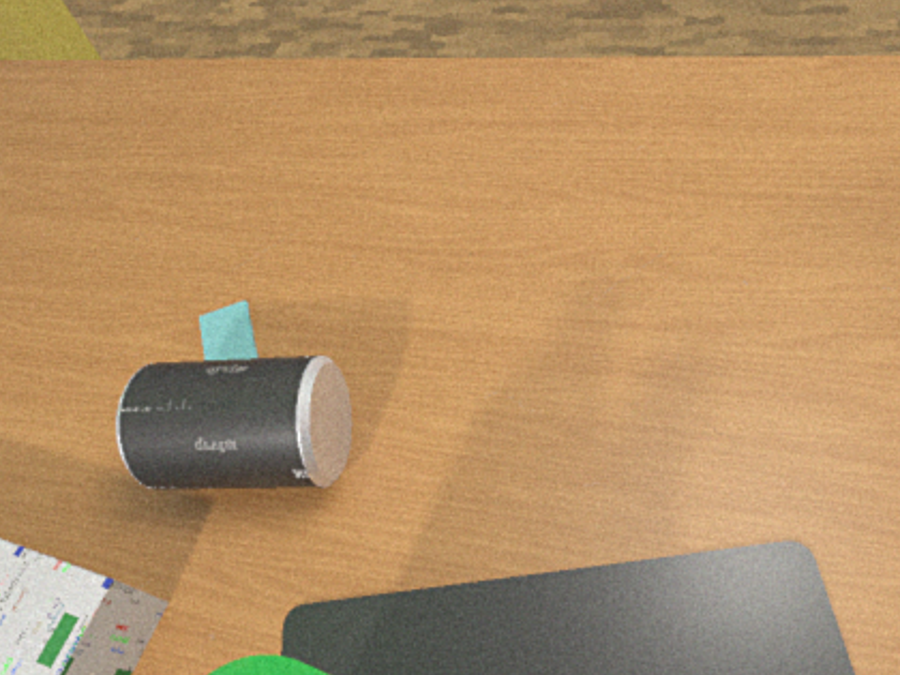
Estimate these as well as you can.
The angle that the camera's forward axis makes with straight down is 36 deg.
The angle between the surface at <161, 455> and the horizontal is 53 deg.
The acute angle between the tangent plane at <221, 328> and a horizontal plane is 0 deg.
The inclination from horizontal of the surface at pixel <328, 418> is 90 deg.
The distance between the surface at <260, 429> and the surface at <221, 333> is 5.9 inches.
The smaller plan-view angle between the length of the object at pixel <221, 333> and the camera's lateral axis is 73 deg.
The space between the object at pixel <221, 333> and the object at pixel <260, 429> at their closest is 0.8 inches.
